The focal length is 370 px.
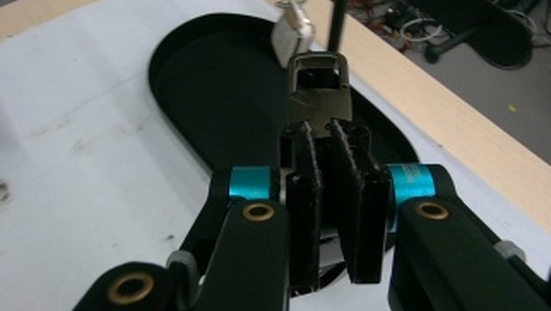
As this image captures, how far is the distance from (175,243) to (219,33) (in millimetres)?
238

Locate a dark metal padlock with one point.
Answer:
(319, 88)

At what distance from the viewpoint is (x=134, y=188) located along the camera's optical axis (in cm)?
32.5

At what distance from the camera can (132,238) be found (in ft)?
0.999

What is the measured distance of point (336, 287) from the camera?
0.956ft

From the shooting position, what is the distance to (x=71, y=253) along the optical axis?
11.70 inches

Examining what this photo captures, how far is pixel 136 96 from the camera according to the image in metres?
0.373

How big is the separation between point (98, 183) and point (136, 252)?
0.073 meters

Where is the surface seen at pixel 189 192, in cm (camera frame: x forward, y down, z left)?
(32.5, 3.2, 7.5)

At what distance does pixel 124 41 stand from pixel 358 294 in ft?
1.151

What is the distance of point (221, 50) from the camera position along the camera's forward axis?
0.404 m

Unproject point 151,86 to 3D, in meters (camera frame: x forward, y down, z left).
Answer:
(0.349, -0.066, 0.117)

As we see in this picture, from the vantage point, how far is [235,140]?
13.73 inches

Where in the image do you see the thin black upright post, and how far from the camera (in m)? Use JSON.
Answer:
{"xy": [337, 14], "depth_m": 0.276}

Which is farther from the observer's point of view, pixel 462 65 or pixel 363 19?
pixel 363 19

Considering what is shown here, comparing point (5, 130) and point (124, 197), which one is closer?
point (124, 197)

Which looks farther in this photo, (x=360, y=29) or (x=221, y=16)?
(x=360, y=29)

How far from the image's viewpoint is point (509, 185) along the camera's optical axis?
0.357 meters

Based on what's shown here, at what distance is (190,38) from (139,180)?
167 millimetres
